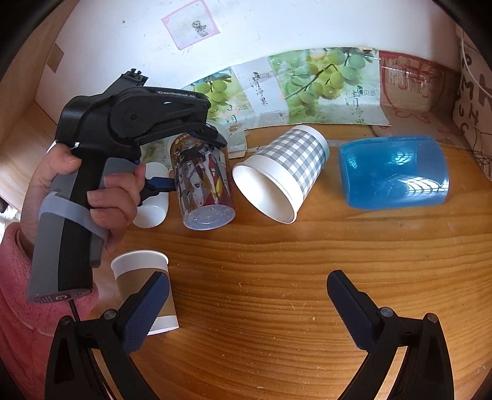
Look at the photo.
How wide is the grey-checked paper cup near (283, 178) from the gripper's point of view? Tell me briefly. The grey-checked paper cup near (283, 178): about 58 millimeters.
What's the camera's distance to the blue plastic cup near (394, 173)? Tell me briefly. Maybe 119 millimeters.
